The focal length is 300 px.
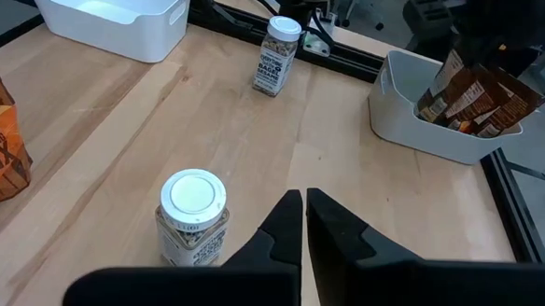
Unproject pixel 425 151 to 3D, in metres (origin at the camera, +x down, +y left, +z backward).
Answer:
(-0.002, -0.235, -0.464)

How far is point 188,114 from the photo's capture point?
0.402 m

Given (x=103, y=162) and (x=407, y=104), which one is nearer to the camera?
(x=103, y=162)

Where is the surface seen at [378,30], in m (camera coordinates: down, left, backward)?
(-1.149, -0.991, -2.809)

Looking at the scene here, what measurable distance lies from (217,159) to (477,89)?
0.368 metres

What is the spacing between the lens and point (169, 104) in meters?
0.405

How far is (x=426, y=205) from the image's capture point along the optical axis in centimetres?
39.6

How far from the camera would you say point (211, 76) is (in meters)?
0.464

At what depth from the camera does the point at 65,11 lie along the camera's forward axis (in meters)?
0.407

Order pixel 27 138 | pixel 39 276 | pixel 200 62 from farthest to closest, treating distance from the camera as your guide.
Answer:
pixel 200 62 → pixel 27 138 → pixel 39 276

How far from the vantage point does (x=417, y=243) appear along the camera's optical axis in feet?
1.169

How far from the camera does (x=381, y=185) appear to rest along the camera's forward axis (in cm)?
40.2

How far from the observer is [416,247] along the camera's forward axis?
13.83 inches

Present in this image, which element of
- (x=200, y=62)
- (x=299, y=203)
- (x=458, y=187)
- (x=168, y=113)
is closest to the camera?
(x=299, y=203)

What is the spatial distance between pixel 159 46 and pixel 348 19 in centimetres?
274.9

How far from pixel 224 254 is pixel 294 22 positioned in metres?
0.311

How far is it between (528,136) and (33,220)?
9.538 ft

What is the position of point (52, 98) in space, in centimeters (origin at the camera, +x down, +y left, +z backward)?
(-6.7, 26.9, -36.5)

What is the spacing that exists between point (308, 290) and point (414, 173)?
0.800ft

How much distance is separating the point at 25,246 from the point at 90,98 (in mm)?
195

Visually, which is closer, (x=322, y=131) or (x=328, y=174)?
(x=328, y=174)

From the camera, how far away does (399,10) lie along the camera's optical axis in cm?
327.7
